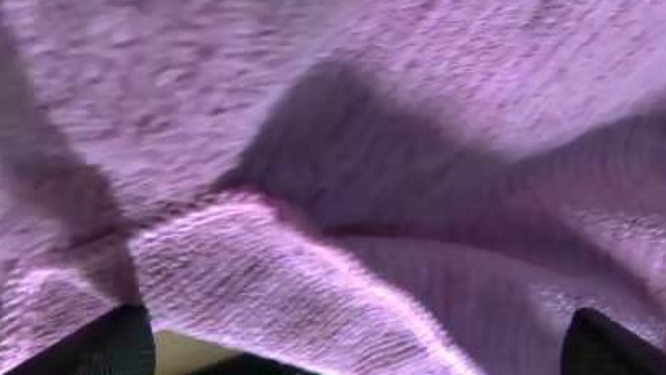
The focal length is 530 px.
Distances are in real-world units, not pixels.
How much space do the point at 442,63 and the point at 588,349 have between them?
0.062 m

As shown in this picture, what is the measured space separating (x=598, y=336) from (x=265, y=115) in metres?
0.065

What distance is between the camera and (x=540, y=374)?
18.3cm

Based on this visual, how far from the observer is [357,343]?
0.500ft

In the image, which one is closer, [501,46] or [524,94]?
[501,46]

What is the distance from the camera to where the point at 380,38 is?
0.096 metres

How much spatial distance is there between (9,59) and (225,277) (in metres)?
0.068

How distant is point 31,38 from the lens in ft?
0.211

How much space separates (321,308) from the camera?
14.0cm

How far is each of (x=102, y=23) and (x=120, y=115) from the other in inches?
0.66

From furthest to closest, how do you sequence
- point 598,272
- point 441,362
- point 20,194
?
point 598,272 > point 441,362 > point 20,194

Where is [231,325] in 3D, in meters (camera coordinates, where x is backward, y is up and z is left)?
(-0.131, -0.033, 0.024)

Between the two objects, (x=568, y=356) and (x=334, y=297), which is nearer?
(x=568, y=356)

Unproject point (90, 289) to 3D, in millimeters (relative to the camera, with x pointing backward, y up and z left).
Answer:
(-108, -20, 48)

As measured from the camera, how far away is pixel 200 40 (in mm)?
74

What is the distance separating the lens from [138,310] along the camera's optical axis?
0.094 metres

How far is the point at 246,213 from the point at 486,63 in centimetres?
6.4

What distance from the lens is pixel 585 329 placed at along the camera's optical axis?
0.283 ft

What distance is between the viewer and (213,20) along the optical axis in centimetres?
7.2

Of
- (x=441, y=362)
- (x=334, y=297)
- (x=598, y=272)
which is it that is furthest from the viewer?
(x=598, y=272)

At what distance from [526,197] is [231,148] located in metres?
0.143

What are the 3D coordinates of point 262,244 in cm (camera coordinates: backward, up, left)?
(-11.9, -1.2, 1.5)

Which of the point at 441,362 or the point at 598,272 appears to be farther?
the point at 598,272
